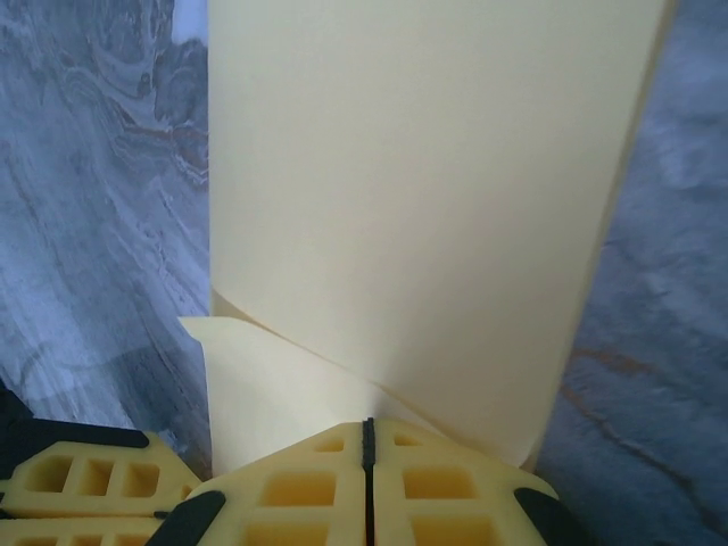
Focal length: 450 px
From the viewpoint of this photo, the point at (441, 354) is 8 centimetres away.
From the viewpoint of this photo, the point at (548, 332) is 7 centimetres away.
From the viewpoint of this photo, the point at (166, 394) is 17 centimetres away.
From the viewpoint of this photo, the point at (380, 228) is 8 centimetres away.
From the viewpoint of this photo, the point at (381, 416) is 9 centimetres away.
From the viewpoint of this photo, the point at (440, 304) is 8 centimetres away.
